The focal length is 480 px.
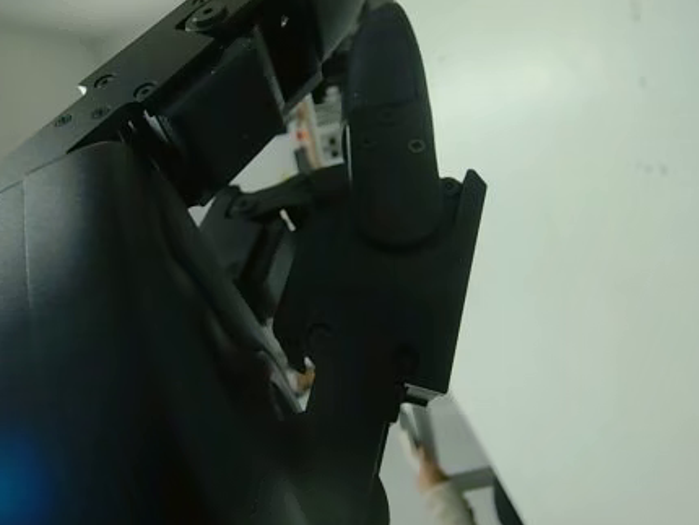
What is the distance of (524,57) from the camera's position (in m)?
0.318

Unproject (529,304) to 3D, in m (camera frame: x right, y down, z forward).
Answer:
(0.153, 0.037, 0.432)

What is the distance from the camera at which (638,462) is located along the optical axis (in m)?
0.326

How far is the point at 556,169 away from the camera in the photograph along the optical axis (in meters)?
0.318

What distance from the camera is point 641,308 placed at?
10.79 inches

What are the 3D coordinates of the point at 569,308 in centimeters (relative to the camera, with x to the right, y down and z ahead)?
(15.5, 3.3, 35.9)

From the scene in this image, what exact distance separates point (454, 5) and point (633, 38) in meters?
0.217

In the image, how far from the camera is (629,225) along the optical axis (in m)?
0.263

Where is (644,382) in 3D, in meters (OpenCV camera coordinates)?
(0.168, 0.069, 0.292)

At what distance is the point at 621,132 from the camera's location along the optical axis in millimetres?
247

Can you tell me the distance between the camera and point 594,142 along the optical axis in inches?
10.66

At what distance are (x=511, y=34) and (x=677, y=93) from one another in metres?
0.145

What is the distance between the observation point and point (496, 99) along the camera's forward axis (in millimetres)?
377

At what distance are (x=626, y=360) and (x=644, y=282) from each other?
2.49 inches

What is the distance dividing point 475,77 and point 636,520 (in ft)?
1.143

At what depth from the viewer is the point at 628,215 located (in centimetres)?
26.0
